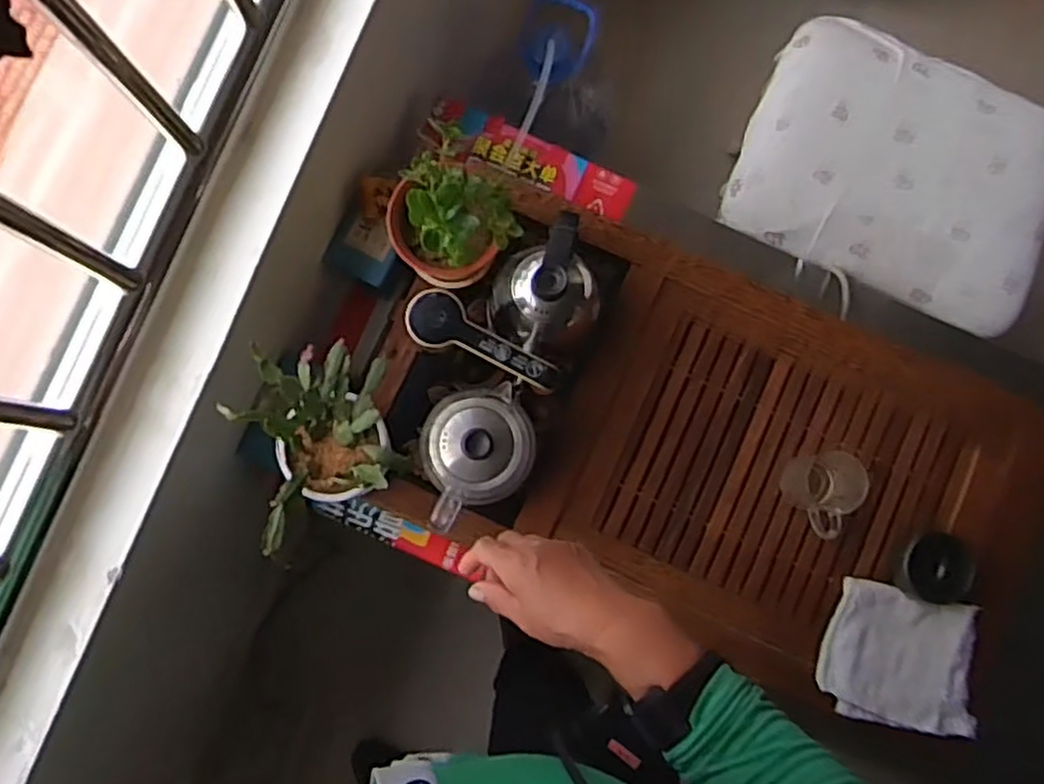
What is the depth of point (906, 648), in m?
0.887
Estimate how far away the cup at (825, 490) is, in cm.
90.5
